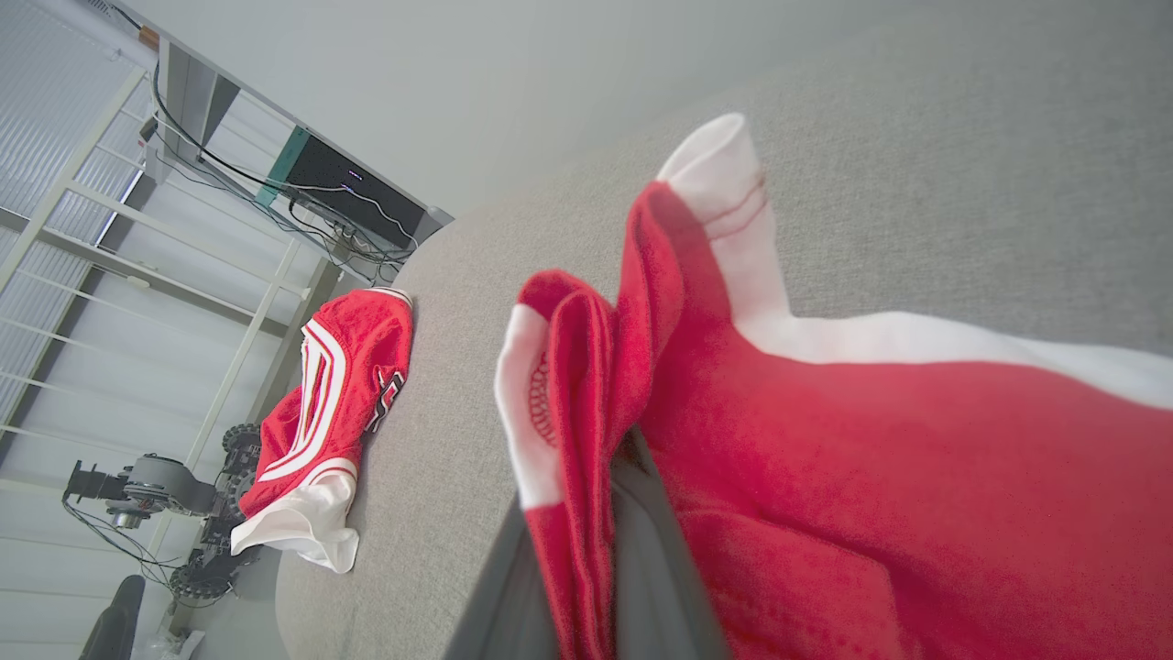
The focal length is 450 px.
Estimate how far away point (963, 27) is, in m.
0.21
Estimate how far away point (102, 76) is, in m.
1.60
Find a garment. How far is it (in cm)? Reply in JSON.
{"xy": [356, 346], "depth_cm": 42.6}
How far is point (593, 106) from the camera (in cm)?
64.2
